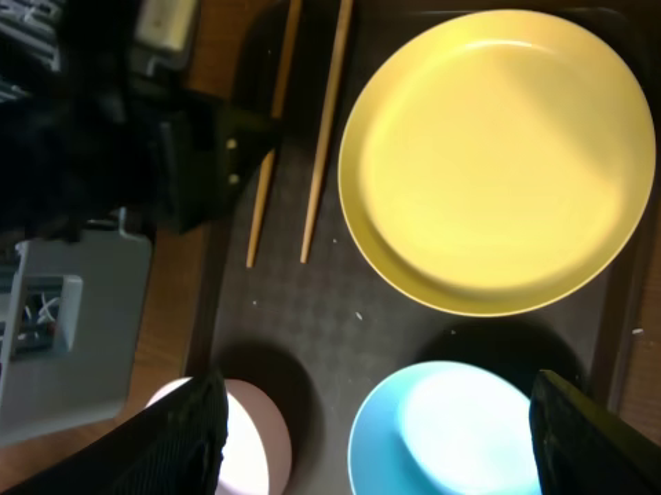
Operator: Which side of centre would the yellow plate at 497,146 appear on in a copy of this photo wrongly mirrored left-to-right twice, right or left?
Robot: Right
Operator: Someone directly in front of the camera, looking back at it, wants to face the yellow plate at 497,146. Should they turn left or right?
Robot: Left
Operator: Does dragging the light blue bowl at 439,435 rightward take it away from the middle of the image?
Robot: Yes
